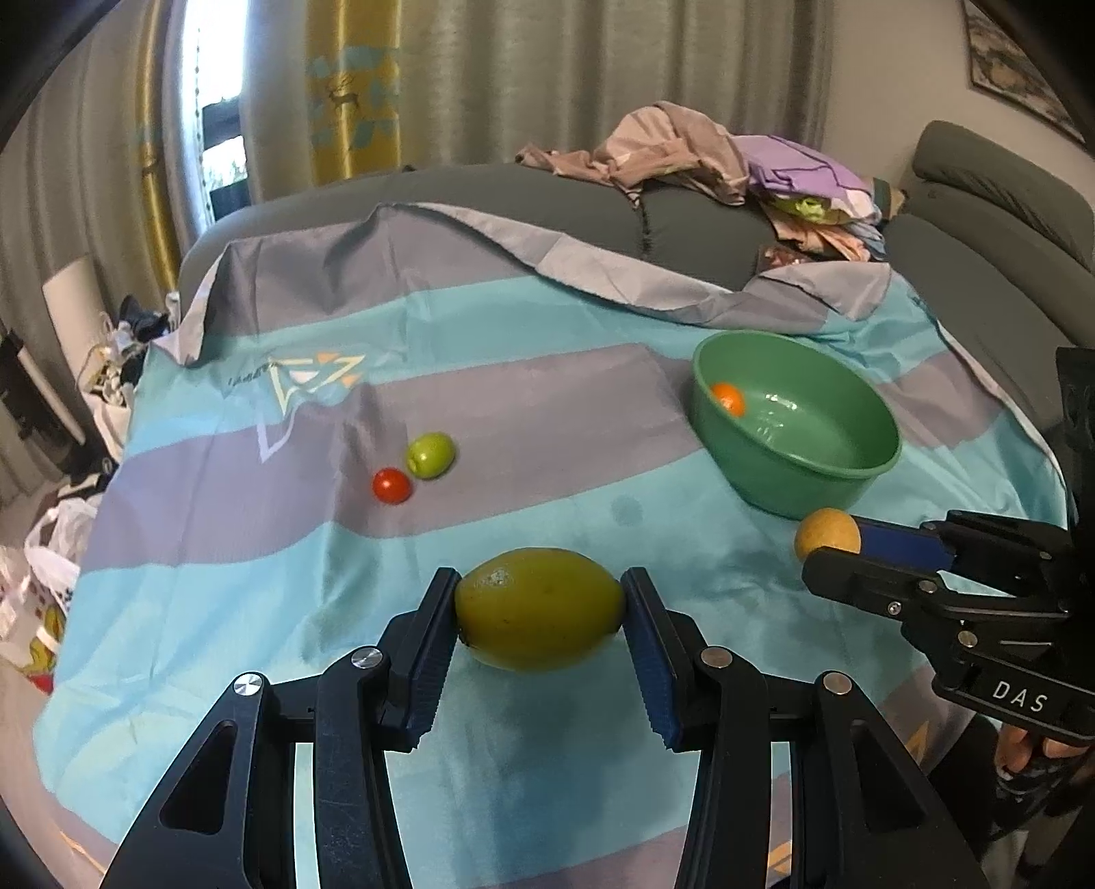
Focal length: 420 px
Working up from the photo's lower edge, would the small green fruit @ column 431, row 452 be met later than the large yellow-green oval fruit @ column 530, row 609?
Options: yes | no
=> yes
Does the large yellow-green oval fruit @ column 530, row 609 fall short of being as far from the camera as the red cherry tomato @ column 389, row 483?
Options: no | yes
=> yes
If only a small patch of counter is free, is the bowl @ column 815, row 433 the worse one to put there rather than the large yellow-green oval fruit @ column 530, row 609?
Options: yes | no
=> yes
